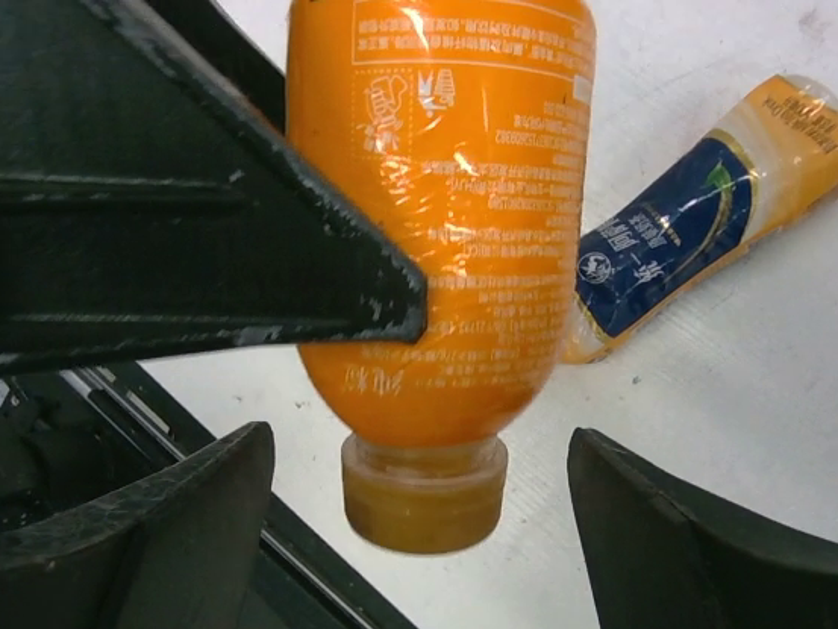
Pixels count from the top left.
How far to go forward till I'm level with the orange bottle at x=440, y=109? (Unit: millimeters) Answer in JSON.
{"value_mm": 13}
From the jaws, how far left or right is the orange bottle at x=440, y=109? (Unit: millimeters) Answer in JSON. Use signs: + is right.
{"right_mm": 4}
